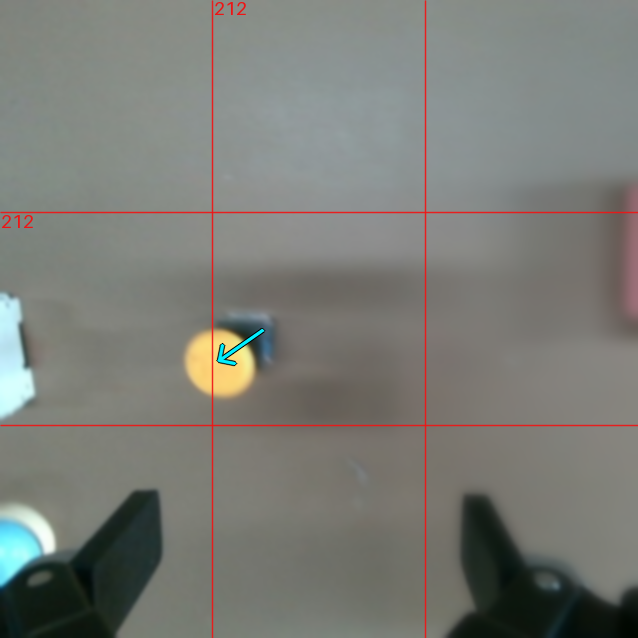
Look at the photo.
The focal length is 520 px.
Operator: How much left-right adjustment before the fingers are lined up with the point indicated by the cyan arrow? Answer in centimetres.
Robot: 6.2 cm to the left
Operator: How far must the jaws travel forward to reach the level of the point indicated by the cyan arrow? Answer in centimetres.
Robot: 13.4 cm
